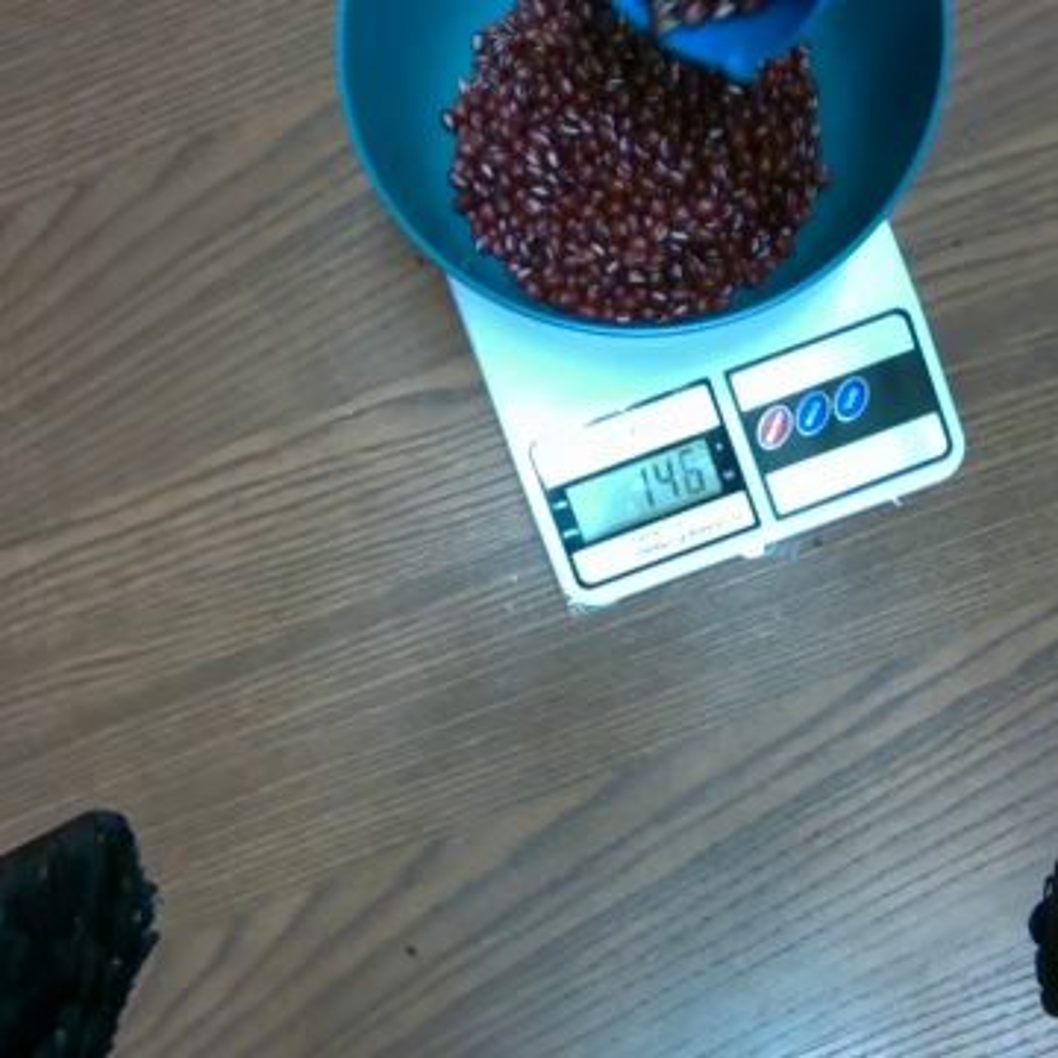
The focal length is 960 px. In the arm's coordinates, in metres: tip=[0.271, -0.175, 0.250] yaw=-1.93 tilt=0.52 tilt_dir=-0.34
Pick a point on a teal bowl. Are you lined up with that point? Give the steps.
Teal bowl: pixel (392, 121)
Spot straight below the gripper: (617, 671)
Error right in the image: about -0.068 m
Error up in the image: about 0.170 m
Image right, in the arm's axes = (cos(yaw), sin(yaw)) = (cos(-1.93), sin(-1.93)) = (-0.352, -0.936)
Image up, in the arm's axes = (-sin(yaw), cos(yaw)) = (0.936, -0.352)
Move = error right * image right + error up * image up = -0.068 * (-0.352, -0.936) + 0.170 * (0.936, -0.352) = (0.183, 0.004) m
Target = tip + move = (0.271, -0.175) + (0.183, 0.004) = (0.454, -0.171) m
Distance to move = sqrt(0.183^2 + 0.004^2) = 0.183 m
Lined up (within 0.02 m)? 0.183 >= 0.02, so no
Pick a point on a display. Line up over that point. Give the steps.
Display: pixel (665, 483)
Spot straight below the gripper: (617, 671)
Error right in the image: about 0.016 m
Error up in the image: about 0.068 m
Image right, in the arm's axes = (cos(yaw), sin(yaw)) = (cos(-1.93), sin(-1.93)) = (-0.352, -0.936)
Image up, in the arm's axes = (-sin(yaw), cos(yaw)) = (0.936, -0.352)
Move = error right * image right + error up * image up = 0.016 * (-0.352, -0.936) + 0.068 * (0.936, -0.352) = (0.058, -0.039) m
Target = tip + move = (0.271, -0.175) + (0.058, -0.039) = (0.329, -0.214) m
Distance to move = sqrt(0.058^2 + (-0.039)^2) = 0.070 m
Lined up before the move (within 0.02 m)? 0.070 >= 0.02, so no
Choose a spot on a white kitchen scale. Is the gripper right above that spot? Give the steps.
White kitchen scale: pixel (712, 439)
Spot straight below the gripper: (617, 671)
Error right in the image: about 0.033 m
Error up in the image: about 0.084 m
Image right, in the arm's axes = (cos(yaw), sin(yaw)) = (cos(-1.93), sin(-1.93)) = (-0.352, -0.936)
Image up, in the arm's axes = (-sin(yaw), cos(yaw)) = (0.936, -0.352)
Move = error right * image right + error up * image up = 0.033 * (-0.352, -0.936) + 0.084 * (0.936, -0.352) = (0.067, -0.060) m
Target = tip + move = (0.271, -0.175) + (0.067, -0.060) = (0.338, -0.235) m
Distance to move = sqrt(0.067^2 + (-0.060)^2) = 0.090 m
Lined up (within 0.02 m)? 0.090 >= 0.02, so no
